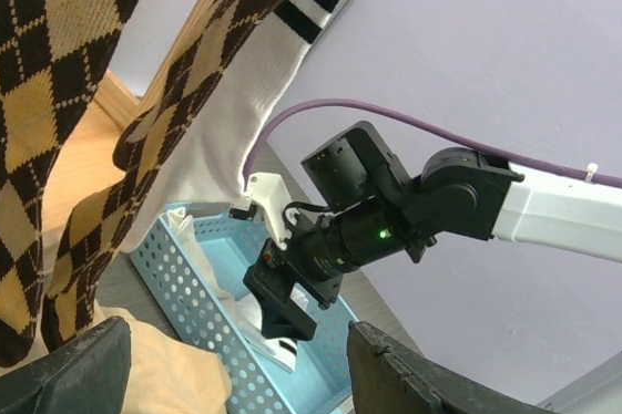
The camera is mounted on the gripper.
gripper has to go left to reach the pale blue perforated plastic basket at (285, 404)? (Y/N)
Answer:
N
Distance from the jaw tips to the pale blue perforated plastic basket along the approach axis? Reply in plain English.
Answer:
Around 106 mm forward.
